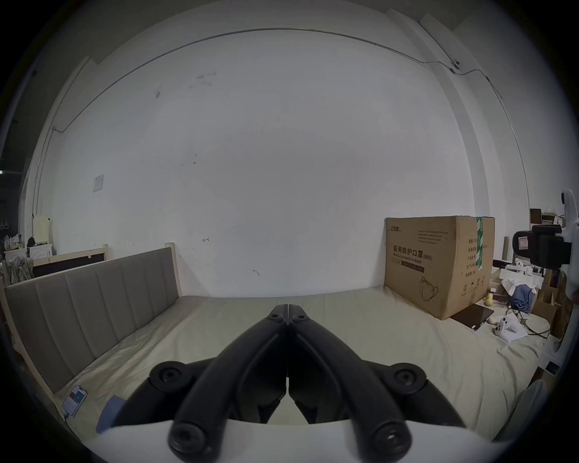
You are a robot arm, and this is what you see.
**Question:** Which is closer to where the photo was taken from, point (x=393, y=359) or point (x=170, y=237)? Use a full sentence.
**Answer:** The nearer to the camera, of point (x=393, y=359) and point (x=170, y=237), is point (x=393, y=359).

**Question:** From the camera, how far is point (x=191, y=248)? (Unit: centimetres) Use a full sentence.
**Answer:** Point (x=191, y=248) is at a depth of 105.6 centimeters.

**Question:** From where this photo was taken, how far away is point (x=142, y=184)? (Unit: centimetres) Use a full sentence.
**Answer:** The distance from the camera to point (x=142, y=184) is 100.3 centimeters.

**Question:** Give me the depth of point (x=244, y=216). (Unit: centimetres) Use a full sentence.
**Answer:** Seen from the camera, point (x=244, y=216) lies at a depth of 106.7 centimeters.

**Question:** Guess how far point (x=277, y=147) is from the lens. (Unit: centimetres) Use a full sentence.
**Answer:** The depth at point (x=277, y=147) is 105.4 centimeters.

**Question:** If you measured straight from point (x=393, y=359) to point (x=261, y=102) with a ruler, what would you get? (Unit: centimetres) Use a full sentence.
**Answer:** Point (x=261, y=102) lies at a distance from point (x=393, y=359) of about 163.6 centimeters.

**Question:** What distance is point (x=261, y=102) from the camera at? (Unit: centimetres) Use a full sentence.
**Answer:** The distance from the camera to point (x=261, y=102) is 102.8 centimeters.

